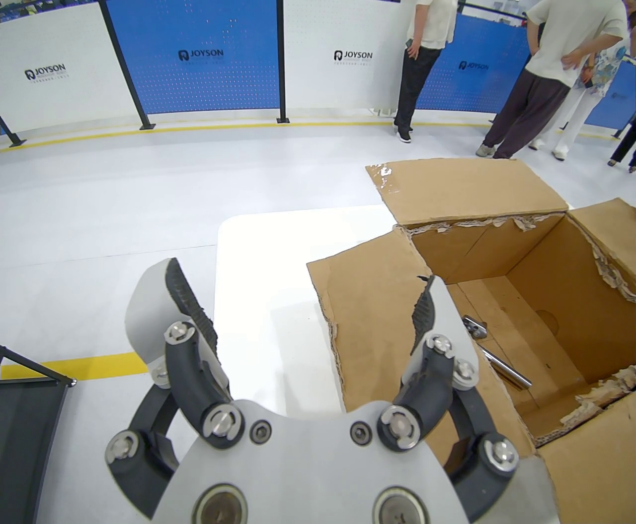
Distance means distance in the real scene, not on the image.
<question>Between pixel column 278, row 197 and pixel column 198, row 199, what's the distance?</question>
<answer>about 0.58 m</answer>
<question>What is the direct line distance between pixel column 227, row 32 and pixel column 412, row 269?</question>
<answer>about 2.96 m</answer>
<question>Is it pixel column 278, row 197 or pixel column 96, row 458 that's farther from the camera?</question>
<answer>pixel column 278, row 197</answer>
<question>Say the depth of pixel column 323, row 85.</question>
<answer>about 2.54 m</answer>
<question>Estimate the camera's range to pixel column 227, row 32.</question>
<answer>about 2.07 m</answer>
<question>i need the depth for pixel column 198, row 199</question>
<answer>about 1.69 m</answer>
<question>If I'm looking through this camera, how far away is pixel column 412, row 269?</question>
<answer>about 0.25 m</answer>
